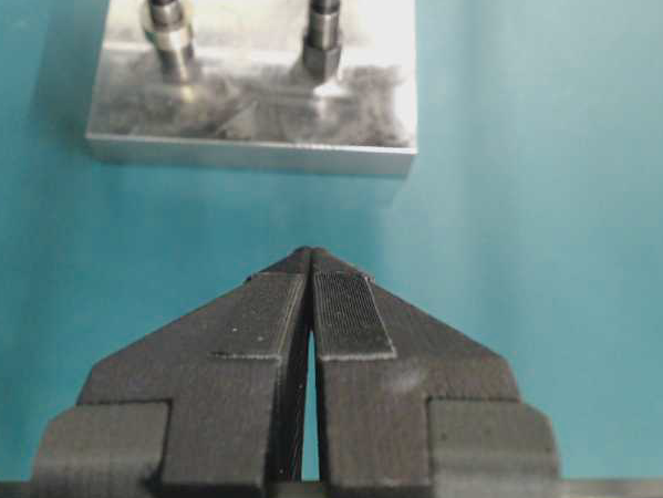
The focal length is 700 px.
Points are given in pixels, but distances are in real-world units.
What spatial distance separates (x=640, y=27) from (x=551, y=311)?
0.158m

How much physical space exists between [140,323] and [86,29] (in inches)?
5.75

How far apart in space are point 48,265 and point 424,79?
0.181 meters

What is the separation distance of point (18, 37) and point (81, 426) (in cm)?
29.4

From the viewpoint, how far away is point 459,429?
3.04 inches

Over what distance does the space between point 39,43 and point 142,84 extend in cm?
7.0

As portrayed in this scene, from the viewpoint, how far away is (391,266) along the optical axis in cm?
28.5

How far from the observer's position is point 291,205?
294 millimetres

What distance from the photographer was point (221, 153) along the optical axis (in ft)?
0.940

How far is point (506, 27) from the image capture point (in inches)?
13.21

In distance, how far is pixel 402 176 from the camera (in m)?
0.301

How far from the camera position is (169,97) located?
28.6cm

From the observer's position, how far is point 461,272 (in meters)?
0.286

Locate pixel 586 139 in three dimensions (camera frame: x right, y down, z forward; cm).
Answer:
(11.3, -4.9, 31.3)

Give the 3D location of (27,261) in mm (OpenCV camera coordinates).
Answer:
(-121, 5, 279)

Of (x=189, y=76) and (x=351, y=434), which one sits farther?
(x=189, y=76)

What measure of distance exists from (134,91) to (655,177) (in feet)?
0.740

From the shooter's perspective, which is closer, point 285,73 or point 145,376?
point 145,376

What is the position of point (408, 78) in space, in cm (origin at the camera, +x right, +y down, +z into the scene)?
(3.3, -7.2, 29.5)

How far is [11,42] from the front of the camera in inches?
12.59

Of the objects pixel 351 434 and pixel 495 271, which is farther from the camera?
pixel 495 271
